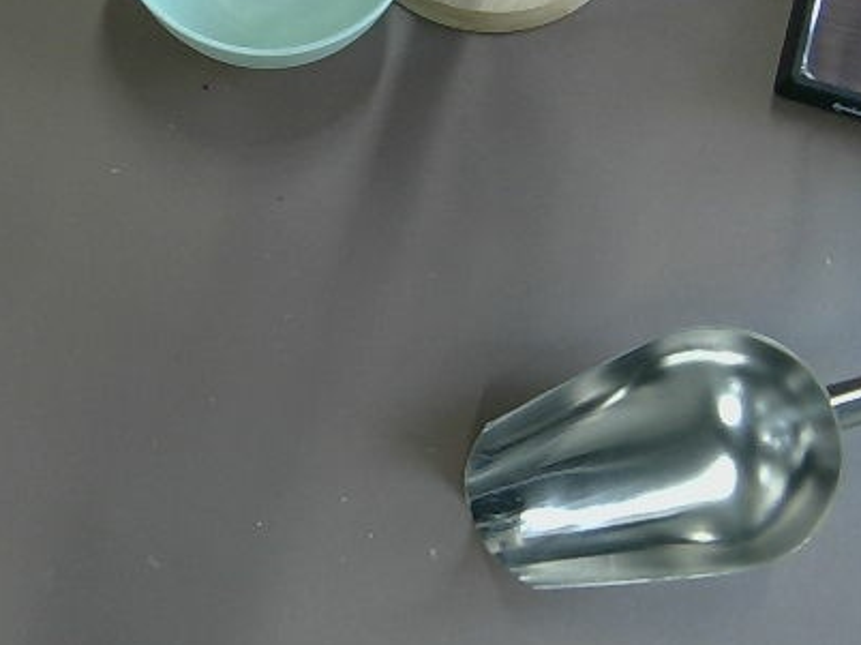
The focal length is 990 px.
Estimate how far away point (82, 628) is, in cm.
41.1
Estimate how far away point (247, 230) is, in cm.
45.3
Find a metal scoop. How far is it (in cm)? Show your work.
Pixel: (686, 461)
Endpoints: (728, 328), (749, 565)
Size in the image = √((749 - 728)² + (565 - 328)²) = 238 px
Actual size ≈ 9.5 cm
Distance = focal length × actual size / size in the image = 990 × 9.5 / 238 = 39.5 cm
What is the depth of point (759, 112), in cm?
47.3
